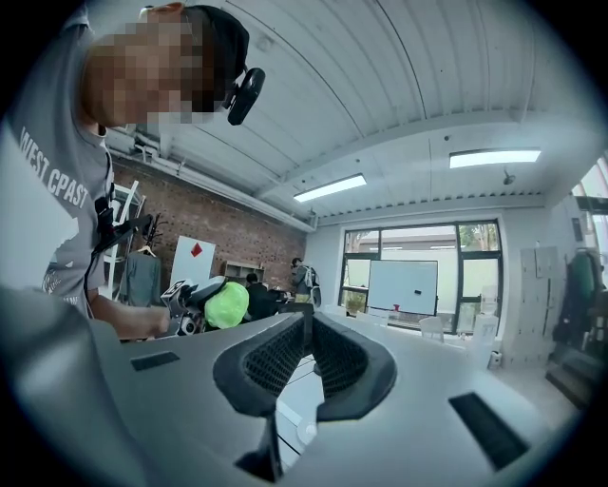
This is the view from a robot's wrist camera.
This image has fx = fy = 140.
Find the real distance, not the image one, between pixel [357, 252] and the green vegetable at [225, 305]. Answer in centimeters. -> The vector from pixel [357, 252] to the green vegetable at [225, 305] has a length of 359 cm.
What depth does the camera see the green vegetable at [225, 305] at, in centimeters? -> Looking through the camera, the green vegetable at [225, 305] is about 23 cm away.
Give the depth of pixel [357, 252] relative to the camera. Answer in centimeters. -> From the lens, pixel [357, 252] is about 349 cm away.
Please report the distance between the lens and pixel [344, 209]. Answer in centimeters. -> The distance from the camera to pixel [344, 209] comes out to 335 cm.
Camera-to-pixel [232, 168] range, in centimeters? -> The z-distance from the camera to pixel [232, 168] is 225 cm.
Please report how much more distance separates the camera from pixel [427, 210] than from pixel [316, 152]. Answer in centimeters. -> Pixel [427, 210] sits deeper in the scene than pixel [316, 152], by 51 cm.
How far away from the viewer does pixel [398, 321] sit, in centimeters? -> Pixel [398, 321] has a depth from the camera of 250 cm.
